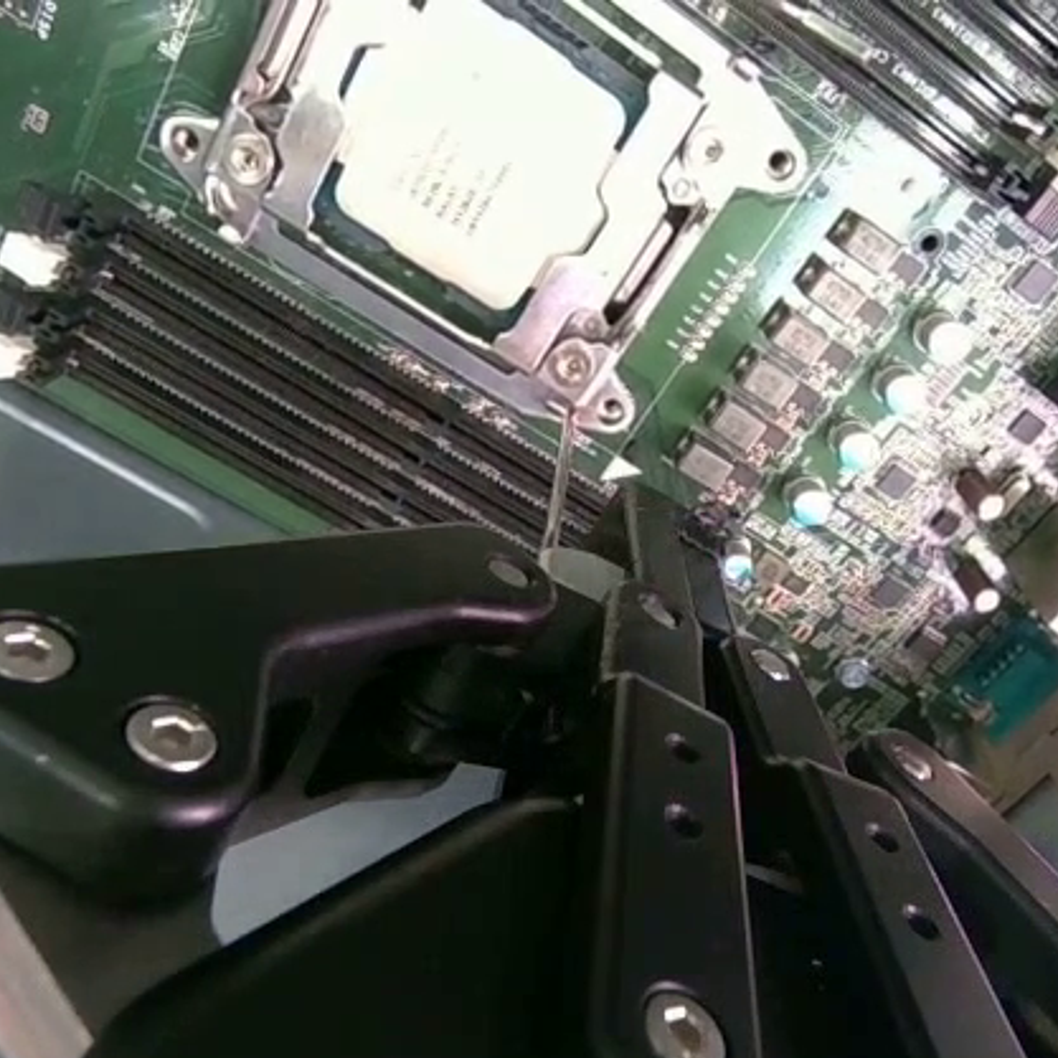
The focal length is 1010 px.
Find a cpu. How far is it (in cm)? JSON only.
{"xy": [452, 153], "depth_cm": 17.6}
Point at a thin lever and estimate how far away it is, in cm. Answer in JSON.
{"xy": [561, 470], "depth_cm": 21.1}
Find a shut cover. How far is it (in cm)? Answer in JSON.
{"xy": [293, 158], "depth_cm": 17.8}
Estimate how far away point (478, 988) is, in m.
0.068
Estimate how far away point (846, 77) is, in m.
0.173
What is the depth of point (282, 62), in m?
0.172
